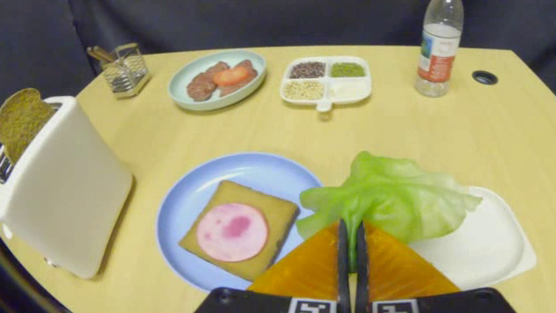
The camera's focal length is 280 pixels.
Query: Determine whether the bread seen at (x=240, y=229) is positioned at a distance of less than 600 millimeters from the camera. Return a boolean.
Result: True
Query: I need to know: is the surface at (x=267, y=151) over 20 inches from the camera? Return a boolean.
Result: False
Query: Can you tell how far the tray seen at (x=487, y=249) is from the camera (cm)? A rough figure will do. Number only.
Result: 21
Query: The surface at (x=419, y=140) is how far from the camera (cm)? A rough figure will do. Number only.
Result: 34
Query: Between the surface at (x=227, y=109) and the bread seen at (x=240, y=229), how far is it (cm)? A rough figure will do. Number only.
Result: 27
